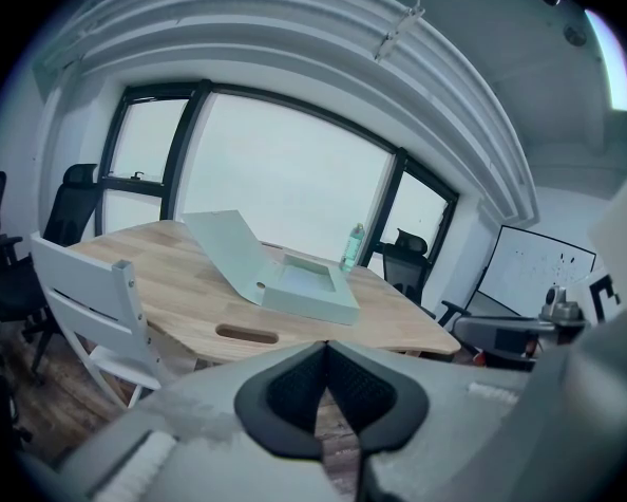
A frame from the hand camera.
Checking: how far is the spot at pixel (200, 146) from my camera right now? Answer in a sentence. The camera sees the spot at pixel (200, 146) at a depth of 93.8 centimeters.
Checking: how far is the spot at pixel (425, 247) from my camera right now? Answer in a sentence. The camera sees the spot at pixel (425, 247) at a depth of 115.7 centimeters.
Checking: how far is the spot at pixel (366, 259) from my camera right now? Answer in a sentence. The camera sees the spot at pixel (366, 259) at a depth of 133.0 centimeters.
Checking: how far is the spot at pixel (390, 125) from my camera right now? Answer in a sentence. The camera sees the spot at pixel (390, 125) at a depth of 88.9 centimeters.
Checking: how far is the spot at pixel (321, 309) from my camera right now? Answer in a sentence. The camera sees the spot at pixel (321, 309) at a depth of 36.6 centimeters.
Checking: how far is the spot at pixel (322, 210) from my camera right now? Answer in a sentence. The camera sees the spot at pixel (322, 210) at a depth of 123.9 centimeters.
